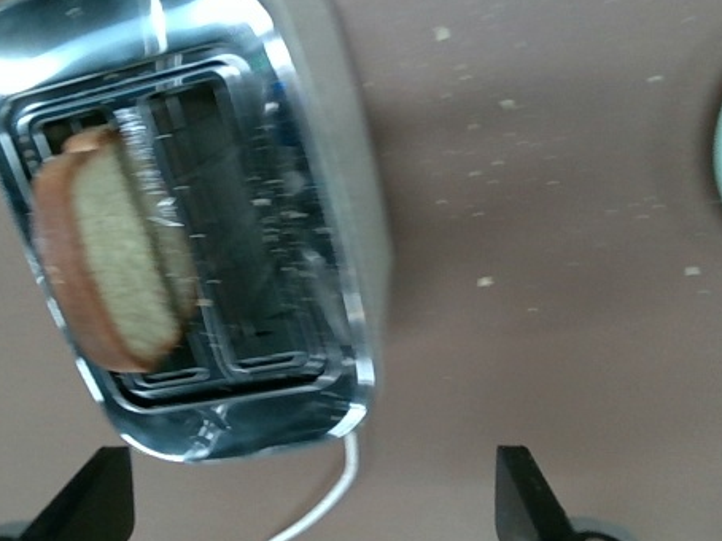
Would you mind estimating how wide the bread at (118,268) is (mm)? Best guess: 61 millimeters.
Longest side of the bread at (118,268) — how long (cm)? It measures roughly 10.2 centimeters.
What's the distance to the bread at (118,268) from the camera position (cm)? It's about 26.1 centimeters away.
